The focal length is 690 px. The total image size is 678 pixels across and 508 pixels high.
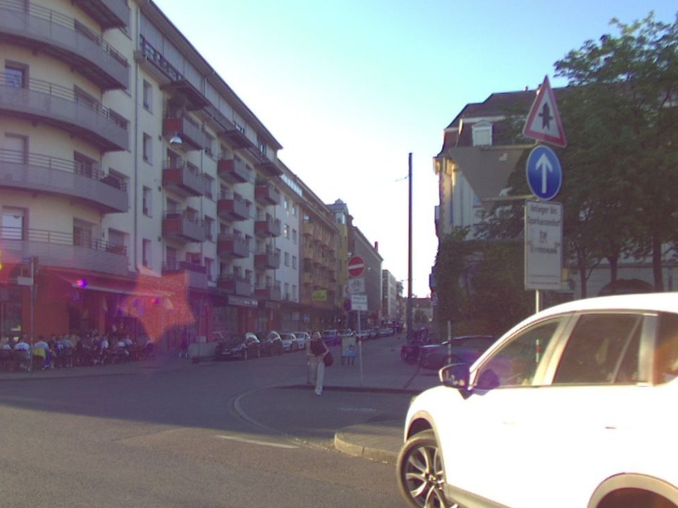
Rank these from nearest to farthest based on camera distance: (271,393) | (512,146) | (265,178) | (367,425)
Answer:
(512,146), (367,425), (271,393), (265,178)

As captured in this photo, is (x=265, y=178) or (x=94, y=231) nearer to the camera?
(x=94, y=231)

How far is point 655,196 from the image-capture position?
91.7 feet

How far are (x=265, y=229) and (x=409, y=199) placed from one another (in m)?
21.9

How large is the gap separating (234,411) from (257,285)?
46.9m

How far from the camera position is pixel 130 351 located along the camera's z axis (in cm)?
3231

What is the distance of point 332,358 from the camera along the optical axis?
1757 centimetres

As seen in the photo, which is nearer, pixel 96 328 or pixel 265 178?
pixel 96 328

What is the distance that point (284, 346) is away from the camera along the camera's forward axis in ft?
165

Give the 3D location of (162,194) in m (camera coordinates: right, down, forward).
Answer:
(-10.06, -3.35, 38.81)

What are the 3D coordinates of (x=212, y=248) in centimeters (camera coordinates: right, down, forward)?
(-879, -40, 4750)

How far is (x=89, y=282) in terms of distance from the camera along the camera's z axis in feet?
94.4

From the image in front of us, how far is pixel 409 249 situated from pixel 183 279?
1243cm

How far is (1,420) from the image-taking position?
35.1ft

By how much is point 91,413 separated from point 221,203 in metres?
37.1

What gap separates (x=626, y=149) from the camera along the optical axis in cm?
2849

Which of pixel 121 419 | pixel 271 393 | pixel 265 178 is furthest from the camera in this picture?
pixel 265 178

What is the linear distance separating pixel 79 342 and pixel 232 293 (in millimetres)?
21717

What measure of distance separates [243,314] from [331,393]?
121ft

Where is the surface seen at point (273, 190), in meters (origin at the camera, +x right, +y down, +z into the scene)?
(-5.81, -5.33, 60.56)

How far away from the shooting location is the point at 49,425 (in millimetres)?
10342

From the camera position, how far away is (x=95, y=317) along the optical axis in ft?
102

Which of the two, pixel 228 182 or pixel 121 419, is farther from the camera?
pixel 228 182
